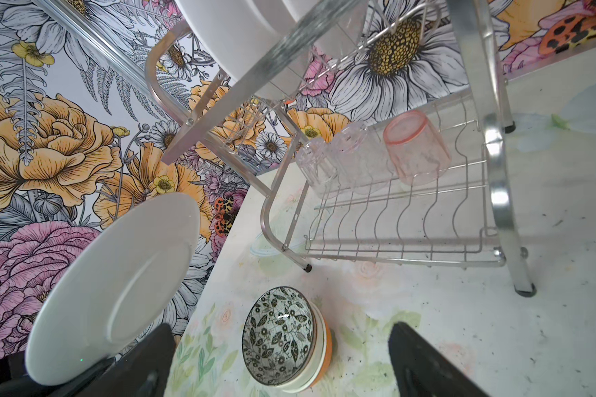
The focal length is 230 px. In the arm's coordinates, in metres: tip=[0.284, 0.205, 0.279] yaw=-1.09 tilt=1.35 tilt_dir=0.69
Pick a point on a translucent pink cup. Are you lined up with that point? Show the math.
Translucent pink cup: at (419, 154)
Spot straight below the gripper: below the picture
Error right in the picture ≈ 0.095 m
Error up in the picture ≈ 0.227 m
Picture right, in the arm's axes = (cos(yaw), sin(yaw)) = (cos(-1.09), sin(-1.09)) = (0.462, -0.887)
Picture up, in the arm's axes = (-sin(yaw), cos(yaw)) = (0.887, 0.462)
Move = error right · picture right + error up · picture up = 0.095 · (0.462, -0.887) + 0.227 · (0.887, 0.462) = (0.245, 0.021) m
New position = tip + move = (0.284, 0.205) + (0.245, 0.021) = (0.529, 0.226) m
Distance to move = √(0.245² + 0.021²) = 0.246 m
Lined up (within 0.02 m)? 0.246 ≥ 0.02, so no
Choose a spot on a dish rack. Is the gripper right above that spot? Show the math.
Dish rack: at (387, 225)
Spot straight below the gripper: below the picture
Error right in the picture ≈ 0.006 m
Error up in the picture ≈ 0.232 m
Picture right, in the arm's axes = (cos(yaw), sin(yaw)) = (cos(-1.09), sin(-1.09)) = (0.462, -0.887)
Picture up, in the arm's axes = (-sin(yaw), cos(yaw)) = (0.887, 0.462)
Move = error right · picture right + error up · picture up = 0.006 · (0.462, -0.887) + 0.232 · (0.887, 0.462) = (0.209, 0.102) m
New position = tip + move = (0.284, 0.205) + (0.209, 0.102) = (0.493, 0.307) m
Distance to move = √(0.209² + 0.102²) = 0.233 m
Lined up (within 0.02 m)? 0.233 ≥ 0.02, so no
